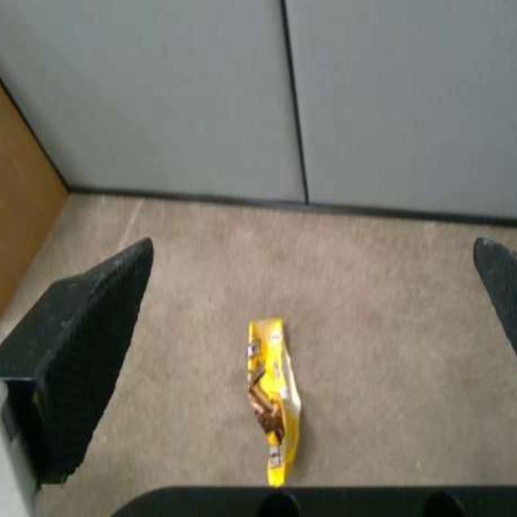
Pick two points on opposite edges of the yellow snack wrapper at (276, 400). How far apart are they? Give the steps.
Physical span ~ 6.8 cm
Opposite edges: (252, 406), (298, 396)
Span in the image = sqrt((298 - 252)**2 + (406 - 396)**2) = 47 px
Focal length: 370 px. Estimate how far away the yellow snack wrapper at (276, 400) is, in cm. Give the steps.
Depth = focal length * physical span / span in the image = 370 * 6.8 / 47 = 53.5 cm
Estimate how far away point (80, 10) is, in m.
0.55
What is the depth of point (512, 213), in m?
0.59
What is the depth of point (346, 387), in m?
0.53
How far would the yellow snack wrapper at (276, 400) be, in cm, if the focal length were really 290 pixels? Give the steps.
Depth = focal length * physical span / span in the image = 290 * 6.8 / 47 = 42.0 cm
